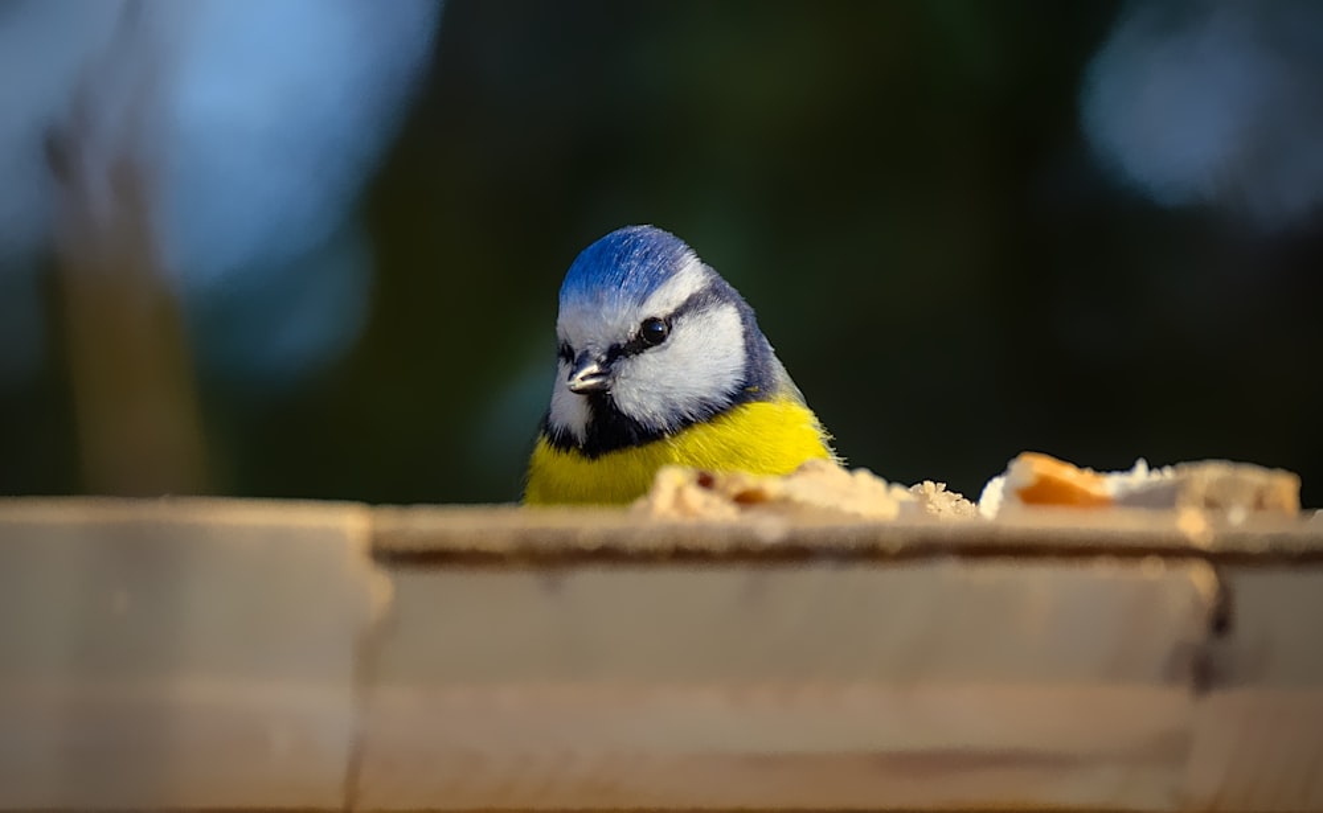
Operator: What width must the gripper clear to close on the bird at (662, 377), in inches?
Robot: about 1.8 in
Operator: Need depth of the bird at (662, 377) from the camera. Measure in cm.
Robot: about 28.8 cm
